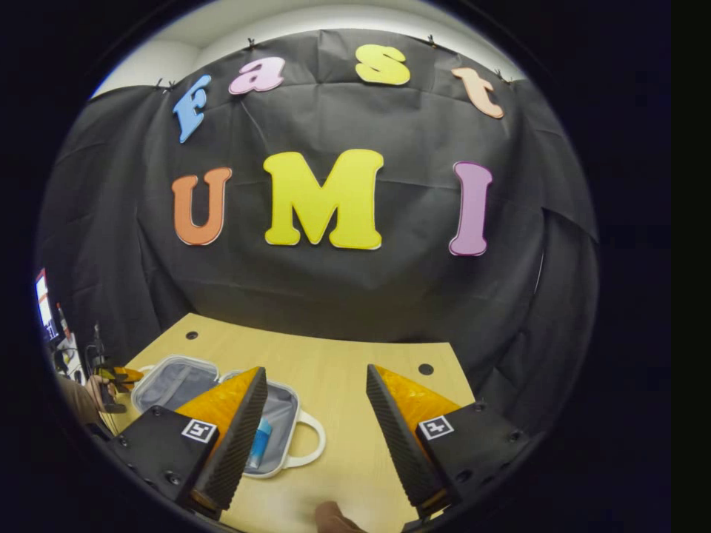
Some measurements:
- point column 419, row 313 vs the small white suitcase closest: the small white suitcase
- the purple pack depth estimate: not in the image
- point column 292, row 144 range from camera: 0.640 m
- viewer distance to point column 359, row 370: 0.676 m
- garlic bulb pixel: no garlic bulb visible
